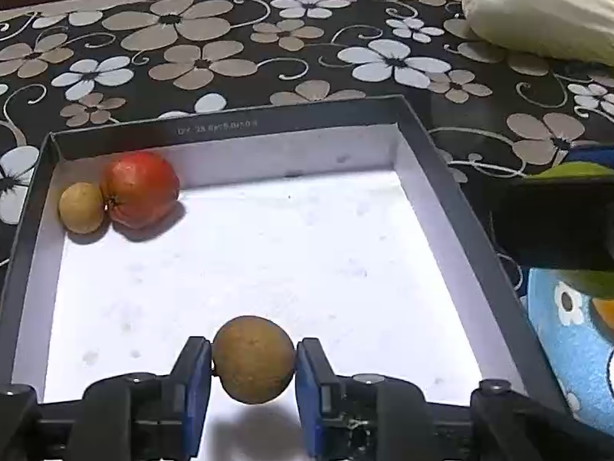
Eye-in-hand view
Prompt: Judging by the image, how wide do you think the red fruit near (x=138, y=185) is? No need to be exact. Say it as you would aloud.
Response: thirty-three millimetres

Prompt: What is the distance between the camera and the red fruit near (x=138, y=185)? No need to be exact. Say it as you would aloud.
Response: two hundred forty-four millimetres

